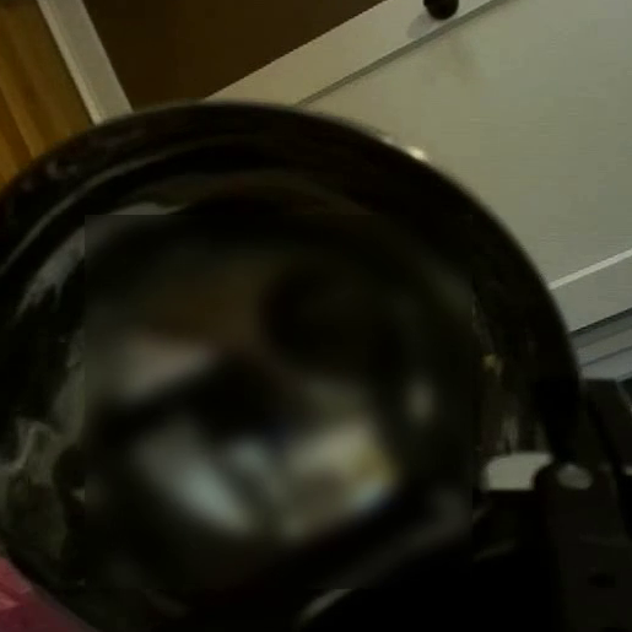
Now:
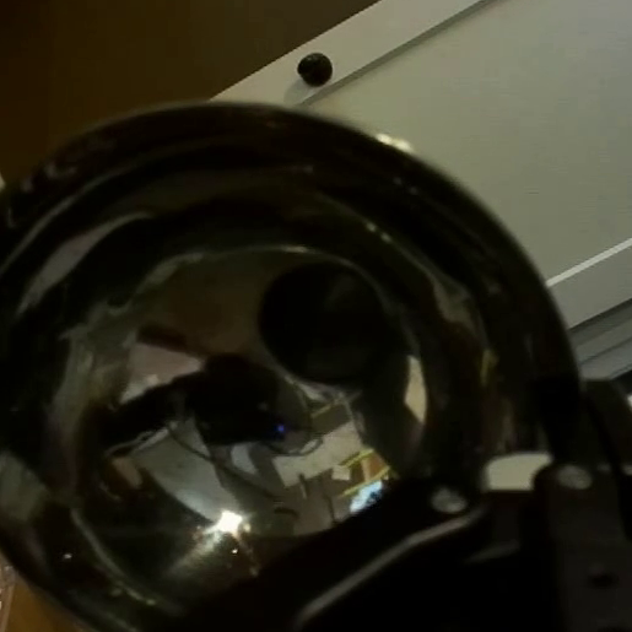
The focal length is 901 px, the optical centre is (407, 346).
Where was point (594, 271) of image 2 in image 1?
out of view
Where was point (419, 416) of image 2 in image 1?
moved
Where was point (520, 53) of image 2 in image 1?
out of view
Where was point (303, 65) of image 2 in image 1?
out of view
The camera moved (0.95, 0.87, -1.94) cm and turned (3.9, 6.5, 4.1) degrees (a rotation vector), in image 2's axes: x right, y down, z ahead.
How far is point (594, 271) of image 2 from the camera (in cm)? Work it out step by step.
In image 1: out of view, so can't triangulate
Estimated depth: about 233.3 cm
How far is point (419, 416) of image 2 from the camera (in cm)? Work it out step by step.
In image 1: it moved, so can't triangulate
Estimated depth: about 20.0 cm
